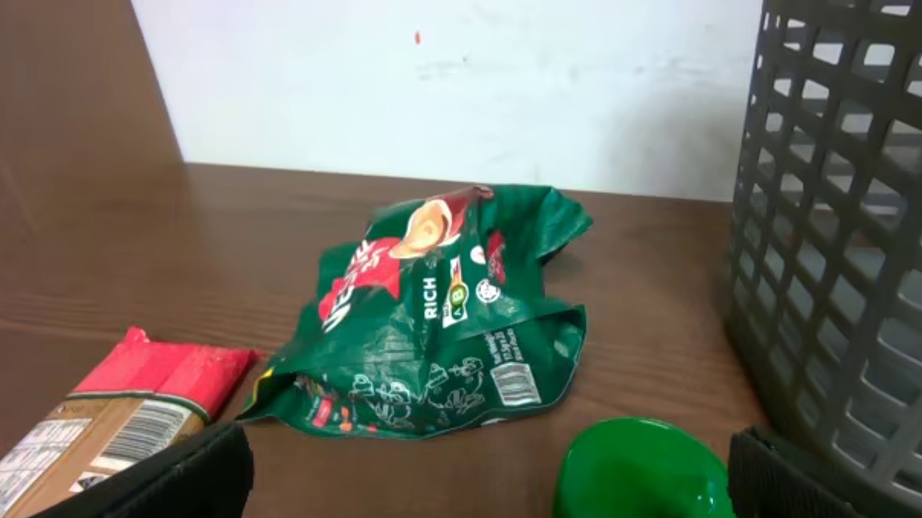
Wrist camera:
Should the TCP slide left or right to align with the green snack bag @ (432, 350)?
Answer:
Left
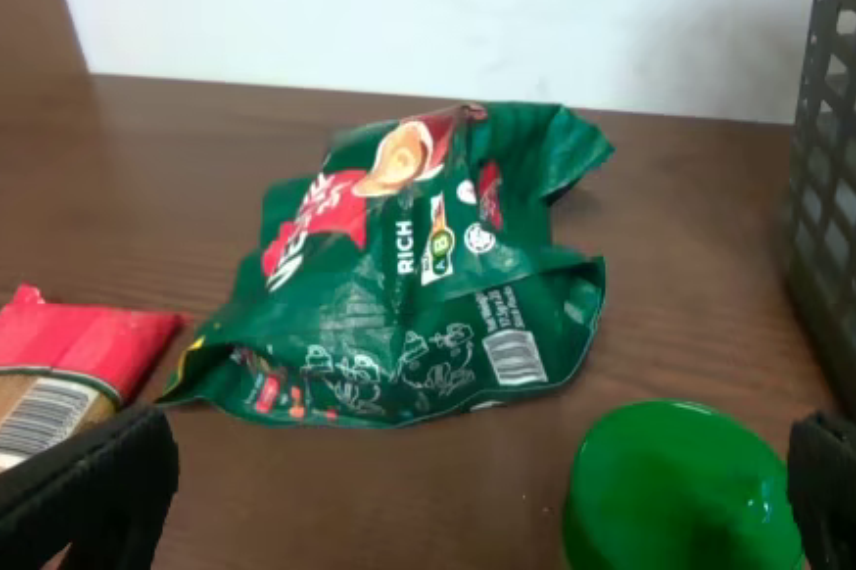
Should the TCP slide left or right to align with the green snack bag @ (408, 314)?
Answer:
Left
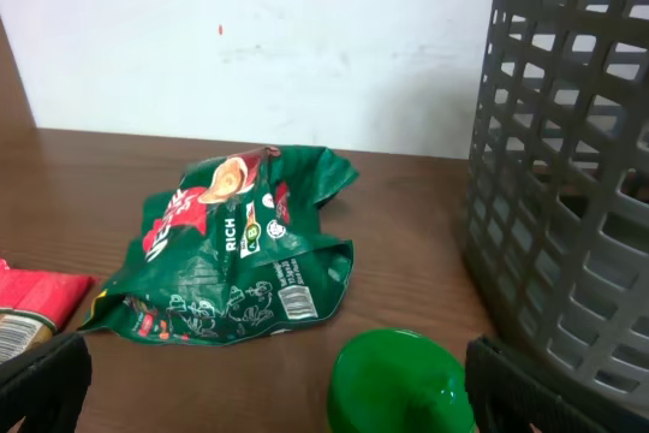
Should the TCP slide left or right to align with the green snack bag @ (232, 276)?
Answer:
Left
